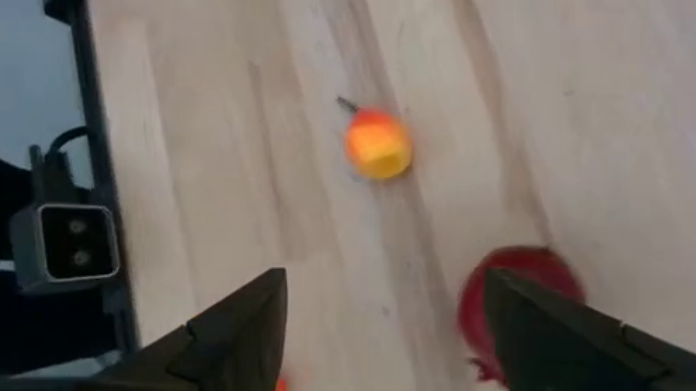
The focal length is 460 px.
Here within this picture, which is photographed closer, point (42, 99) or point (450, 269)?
point (450, 269)

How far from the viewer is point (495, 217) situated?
0.639 ft

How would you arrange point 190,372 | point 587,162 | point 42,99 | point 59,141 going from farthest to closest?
point 42,99
point 59,141
point 587,162
point 190,372

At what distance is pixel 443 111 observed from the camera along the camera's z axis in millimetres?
207

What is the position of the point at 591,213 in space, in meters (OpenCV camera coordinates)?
(0.097, 0.007, 0.182)

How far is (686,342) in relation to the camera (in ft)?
0.544

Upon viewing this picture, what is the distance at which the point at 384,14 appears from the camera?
0.222 metres

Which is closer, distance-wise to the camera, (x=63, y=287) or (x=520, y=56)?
(x=520, y=56)

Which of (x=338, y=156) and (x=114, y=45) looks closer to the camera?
(x=338, y=156)

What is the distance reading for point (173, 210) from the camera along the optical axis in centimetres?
26.1

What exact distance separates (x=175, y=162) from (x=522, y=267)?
0.198 metres

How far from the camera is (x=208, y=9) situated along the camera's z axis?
263mm

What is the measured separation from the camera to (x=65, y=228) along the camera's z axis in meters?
0.241

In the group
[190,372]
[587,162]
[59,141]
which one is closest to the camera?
[190,372]

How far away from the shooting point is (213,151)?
0.834ft

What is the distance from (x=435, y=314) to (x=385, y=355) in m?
0.030

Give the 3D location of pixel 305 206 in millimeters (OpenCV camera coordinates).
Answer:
(-22, 5, 229)

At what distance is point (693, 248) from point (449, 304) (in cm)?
9.4

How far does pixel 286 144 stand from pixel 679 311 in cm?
18.4

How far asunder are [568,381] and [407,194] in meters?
0.142

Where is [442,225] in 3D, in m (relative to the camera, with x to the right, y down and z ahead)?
(0.042, 0.014, 0.203)

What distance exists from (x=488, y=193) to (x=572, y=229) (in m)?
0.036

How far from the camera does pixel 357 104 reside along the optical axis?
0.732 feet
